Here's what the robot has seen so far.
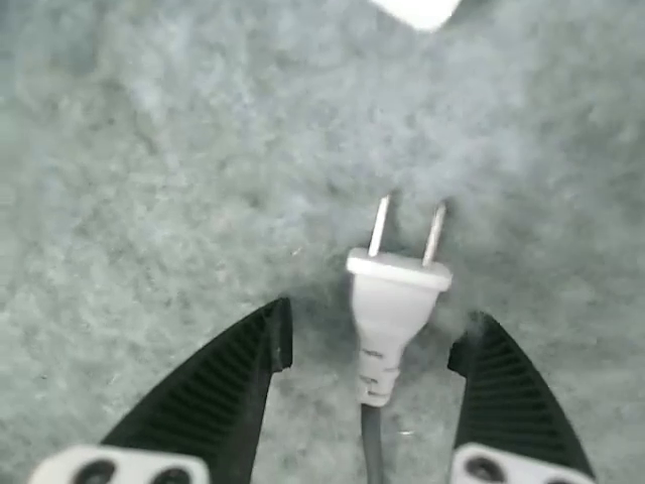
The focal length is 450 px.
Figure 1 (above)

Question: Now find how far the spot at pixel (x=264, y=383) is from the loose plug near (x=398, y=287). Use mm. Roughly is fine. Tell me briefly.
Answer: I get 40 millimetres.

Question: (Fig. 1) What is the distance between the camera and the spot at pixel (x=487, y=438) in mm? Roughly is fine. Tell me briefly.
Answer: That's 83 millimetres.

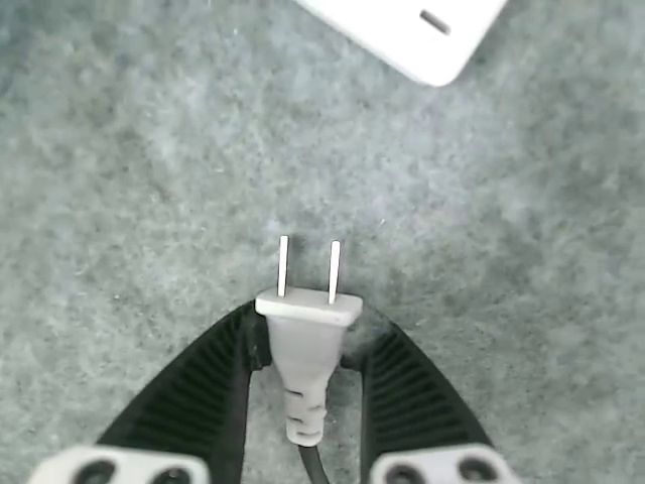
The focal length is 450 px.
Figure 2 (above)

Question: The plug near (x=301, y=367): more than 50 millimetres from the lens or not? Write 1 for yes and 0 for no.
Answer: 1

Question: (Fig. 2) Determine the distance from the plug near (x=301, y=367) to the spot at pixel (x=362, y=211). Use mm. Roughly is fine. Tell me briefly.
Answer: About 41 millimetres, straight-line.

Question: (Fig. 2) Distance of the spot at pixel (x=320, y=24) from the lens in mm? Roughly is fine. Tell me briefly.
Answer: The depth is 96 millimetres.

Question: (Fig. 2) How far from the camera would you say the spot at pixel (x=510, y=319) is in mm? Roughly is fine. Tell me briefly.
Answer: About 123 millimetres from the camera.

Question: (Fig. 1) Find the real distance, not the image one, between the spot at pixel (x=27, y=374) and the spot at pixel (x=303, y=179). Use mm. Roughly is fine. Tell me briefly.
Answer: Just about 101 millimetres.

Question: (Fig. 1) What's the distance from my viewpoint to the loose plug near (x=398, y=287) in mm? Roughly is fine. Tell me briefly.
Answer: 114 millimetres or so.

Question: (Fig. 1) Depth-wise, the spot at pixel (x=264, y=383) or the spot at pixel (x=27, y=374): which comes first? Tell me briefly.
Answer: It looks like the spot at pixel (x=264, y=383) is nearer.

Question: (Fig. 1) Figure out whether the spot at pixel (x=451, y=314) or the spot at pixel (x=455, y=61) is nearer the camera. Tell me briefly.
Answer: The spot at pixel (x=455, y=61) is nearer.

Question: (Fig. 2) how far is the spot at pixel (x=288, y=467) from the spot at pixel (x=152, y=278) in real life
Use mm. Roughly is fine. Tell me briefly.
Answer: About 70 millimetres.

